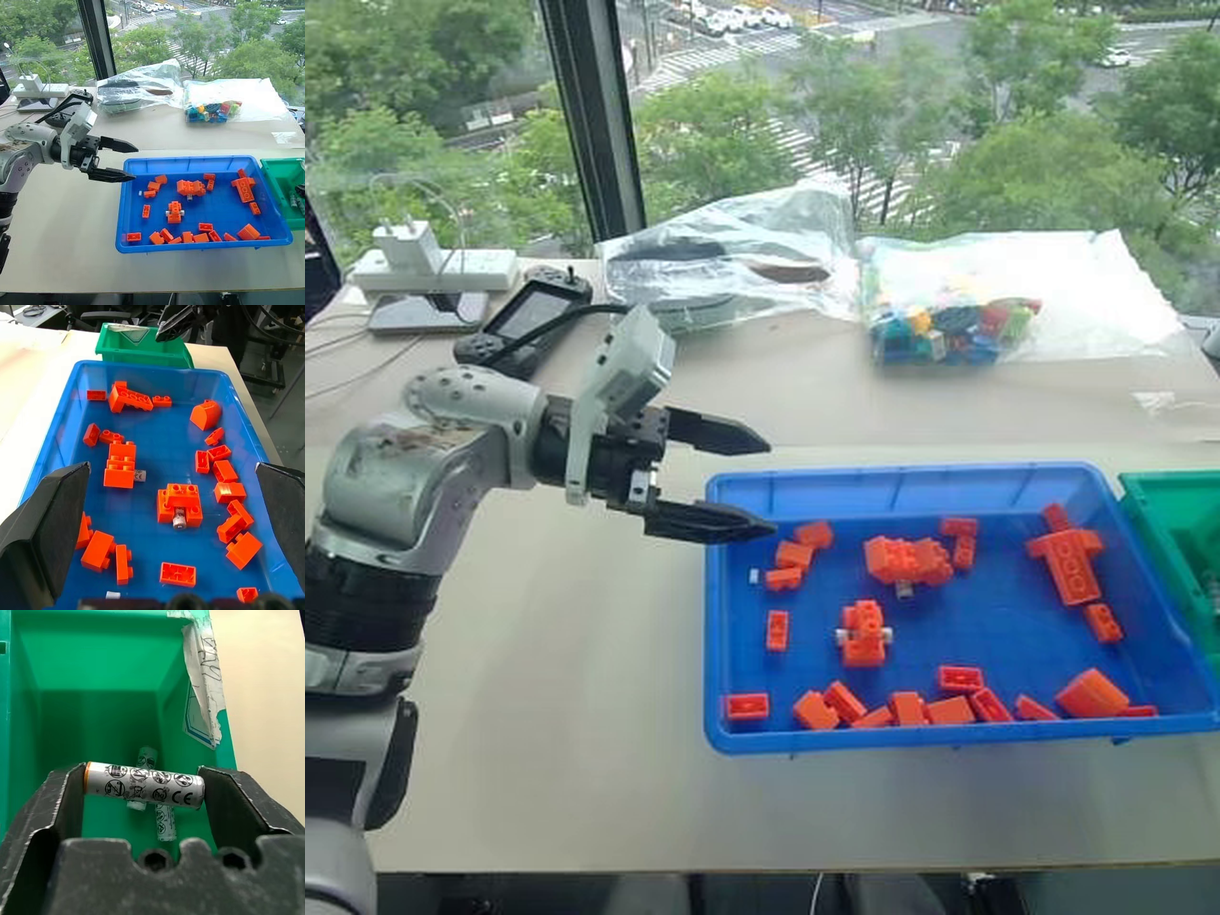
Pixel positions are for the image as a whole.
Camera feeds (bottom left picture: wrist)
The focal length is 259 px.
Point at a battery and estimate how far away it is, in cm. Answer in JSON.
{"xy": [144, 784], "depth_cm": 10.4}
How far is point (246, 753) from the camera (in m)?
0.25
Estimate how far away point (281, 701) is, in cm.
27.2
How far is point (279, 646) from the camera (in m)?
0.29
